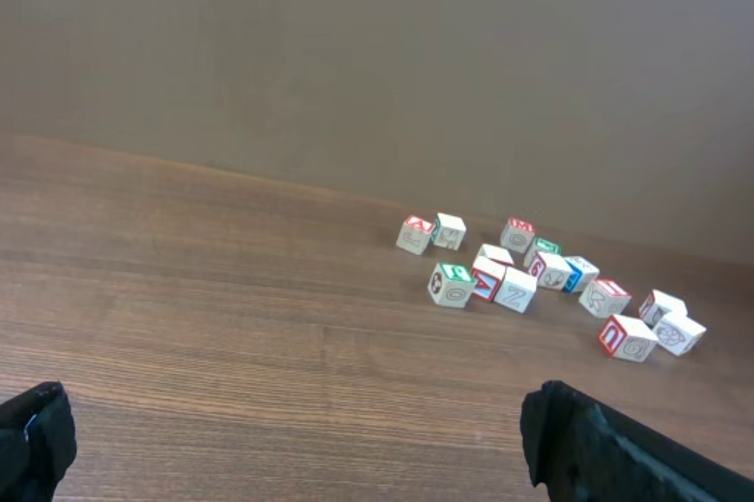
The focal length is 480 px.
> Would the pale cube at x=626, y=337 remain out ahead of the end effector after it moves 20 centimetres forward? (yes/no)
yes
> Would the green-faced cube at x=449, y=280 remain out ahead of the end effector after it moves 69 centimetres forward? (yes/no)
no
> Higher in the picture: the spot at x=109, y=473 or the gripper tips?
The gripper tips are higher in the picture.
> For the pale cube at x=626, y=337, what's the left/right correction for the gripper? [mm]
Close to 289 millimetres right.
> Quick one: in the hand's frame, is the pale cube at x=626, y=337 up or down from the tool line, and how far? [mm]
In the end effector's frame, the vertical correction needed to align with the pale cube at x=626, y=337 is 197 millimetres down.
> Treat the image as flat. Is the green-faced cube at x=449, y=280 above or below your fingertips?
The green-faced cube at x=449, y=280 appears above the fingertips in the image.
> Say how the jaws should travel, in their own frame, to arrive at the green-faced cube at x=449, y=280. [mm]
Move 131 millimetres right, 156 millimetres down and 307 millimetres forward.
